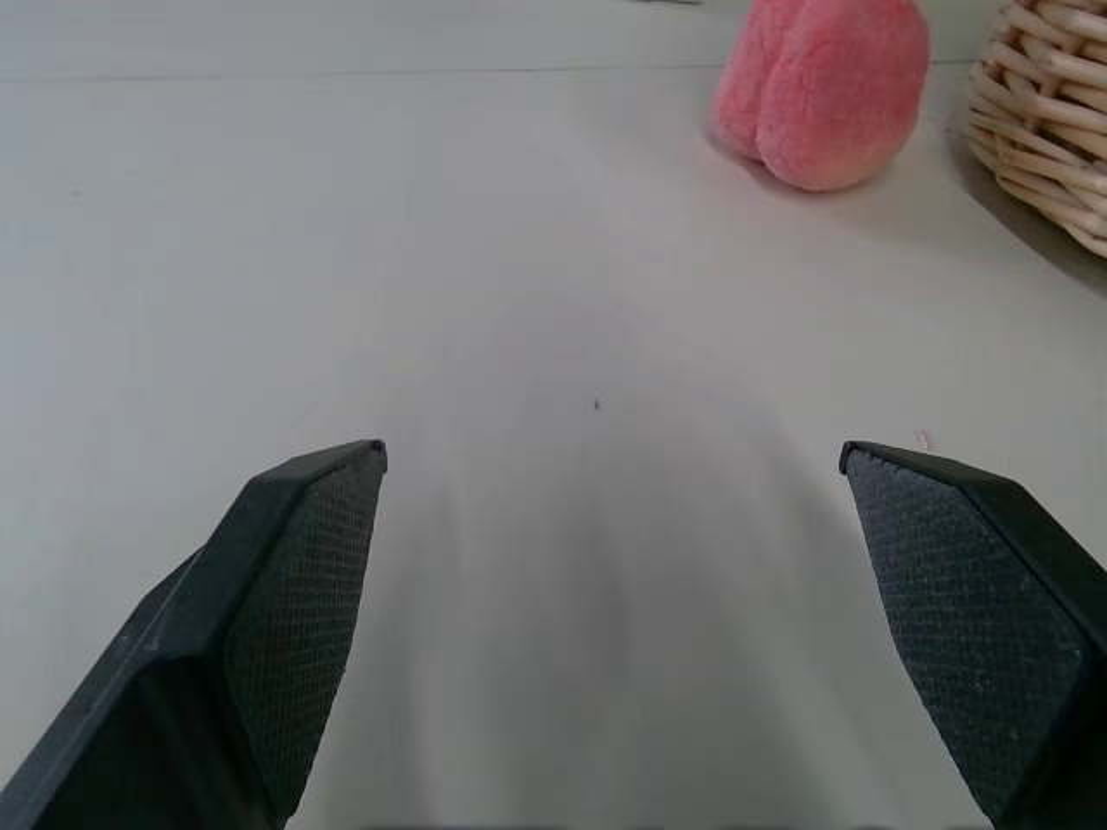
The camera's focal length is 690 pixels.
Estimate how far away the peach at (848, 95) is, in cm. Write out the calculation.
True size ≈ 6.4 cm
Opposite edges: (715, 95), (921, 95)
Apparent size = 921 − 715 = 206 px
Distance = focal length × true size / apparent size = 690 × 6.4 / 206 = 21.4 cm
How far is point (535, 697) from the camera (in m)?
0.113
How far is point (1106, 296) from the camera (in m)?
0.195
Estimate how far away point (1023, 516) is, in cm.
7.0
